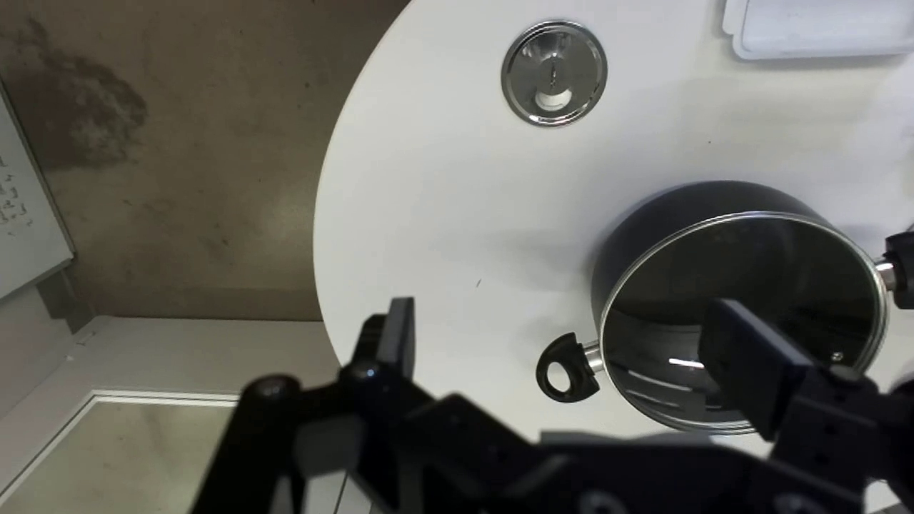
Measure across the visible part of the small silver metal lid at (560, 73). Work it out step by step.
True size ≈ 10.0 cm
Endpoints: (502, 73), (606, 73)
Apparent size = 606 - 502 = 104 px
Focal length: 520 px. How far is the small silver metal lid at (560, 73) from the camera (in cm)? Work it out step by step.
Distance from the camera = focal length * true size / apparent size = 520 * 10.0 / 104 = 50.0 cm
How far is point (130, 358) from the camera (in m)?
1.626
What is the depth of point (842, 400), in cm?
10.9
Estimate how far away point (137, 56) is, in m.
1.365
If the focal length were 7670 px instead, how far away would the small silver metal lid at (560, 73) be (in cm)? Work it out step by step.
Distance from the camera = focal length * true size / apparent size = 7670 * 10.0 / 104 = 737.5 cm
